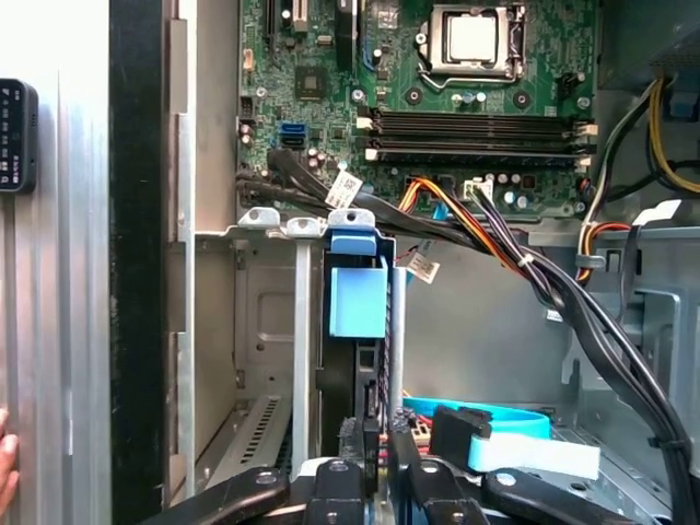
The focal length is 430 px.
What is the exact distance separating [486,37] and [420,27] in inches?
1.78

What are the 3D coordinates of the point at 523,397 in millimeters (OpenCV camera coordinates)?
(133, 100, 331)

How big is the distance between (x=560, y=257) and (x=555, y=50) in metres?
0.146

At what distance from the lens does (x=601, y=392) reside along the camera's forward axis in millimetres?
290

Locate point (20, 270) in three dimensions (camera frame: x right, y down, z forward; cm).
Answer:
(-24.5, 0.2, 31.7)

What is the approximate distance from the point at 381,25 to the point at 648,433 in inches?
12.02

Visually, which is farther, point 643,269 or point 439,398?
point 439,398

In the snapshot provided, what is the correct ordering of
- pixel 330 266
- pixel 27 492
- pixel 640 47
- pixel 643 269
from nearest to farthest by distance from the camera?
pixel 330 266 → pixel 643 269 → pixel 640 47 → pixel 27 492

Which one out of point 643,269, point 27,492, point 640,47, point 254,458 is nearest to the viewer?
point 254,458

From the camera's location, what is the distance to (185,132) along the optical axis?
0.491 ft

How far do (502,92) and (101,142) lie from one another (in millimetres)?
290

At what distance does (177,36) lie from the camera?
0.481 feet

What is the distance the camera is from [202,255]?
24.0cm

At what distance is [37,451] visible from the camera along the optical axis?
1.072 feet

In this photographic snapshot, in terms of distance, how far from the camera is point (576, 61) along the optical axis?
30.0 cm

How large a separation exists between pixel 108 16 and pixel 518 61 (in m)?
0.258

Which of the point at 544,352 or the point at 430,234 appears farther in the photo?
the point at 544,352

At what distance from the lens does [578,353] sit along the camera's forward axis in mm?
265

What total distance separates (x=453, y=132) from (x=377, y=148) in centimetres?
5.4

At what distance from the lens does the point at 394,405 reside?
0.174 m

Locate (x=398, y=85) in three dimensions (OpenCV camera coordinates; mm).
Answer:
(34, -126, 298)

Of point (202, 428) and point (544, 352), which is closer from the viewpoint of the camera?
point (202, 428)

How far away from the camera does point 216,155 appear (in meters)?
0.253
